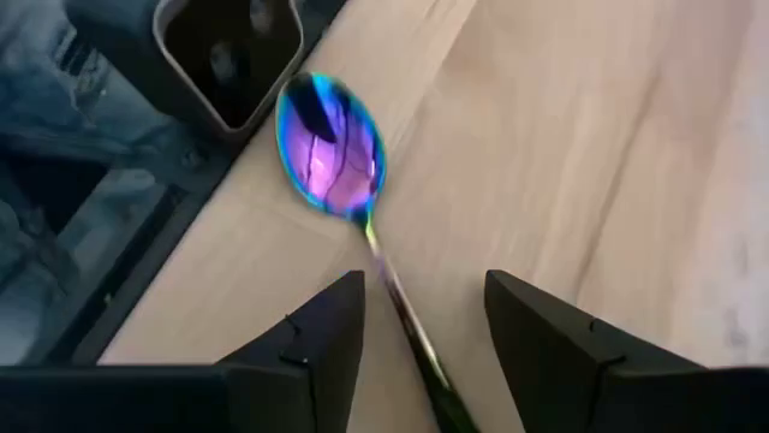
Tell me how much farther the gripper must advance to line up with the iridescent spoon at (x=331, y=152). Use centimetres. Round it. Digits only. 3
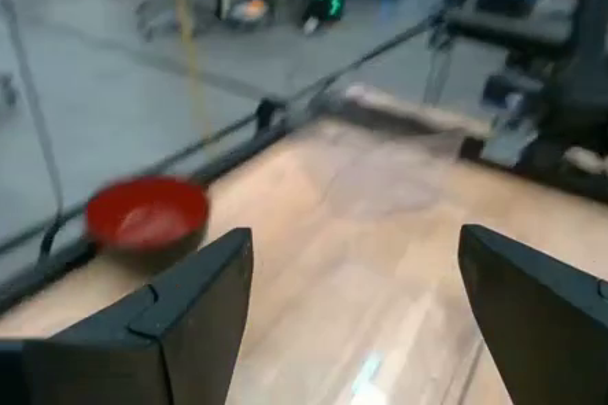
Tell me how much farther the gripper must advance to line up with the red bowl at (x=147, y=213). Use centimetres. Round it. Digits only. 30
